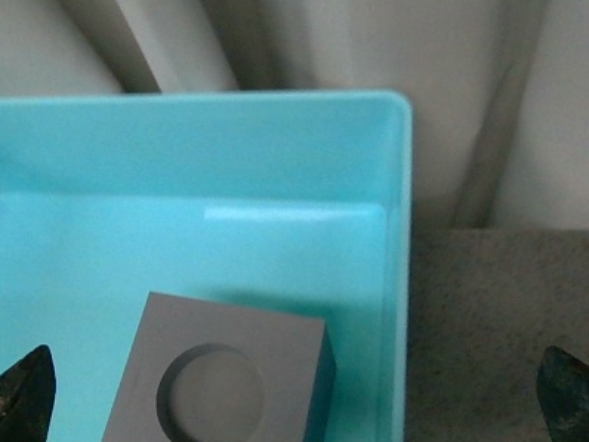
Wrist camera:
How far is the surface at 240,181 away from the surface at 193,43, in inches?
approx. 4.5in
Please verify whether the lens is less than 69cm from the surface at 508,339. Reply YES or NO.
YES
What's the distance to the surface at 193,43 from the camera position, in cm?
approx. 28.9cm
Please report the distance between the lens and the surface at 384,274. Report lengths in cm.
approx. 36.4cm
